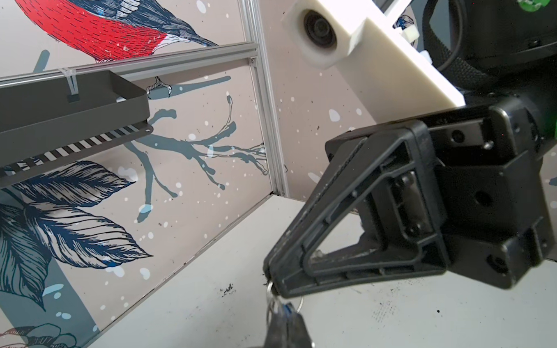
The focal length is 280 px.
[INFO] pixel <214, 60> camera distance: 26 inches.
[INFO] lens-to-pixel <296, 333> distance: 3 inches.
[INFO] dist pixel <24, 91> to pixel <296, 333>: 20 inches.
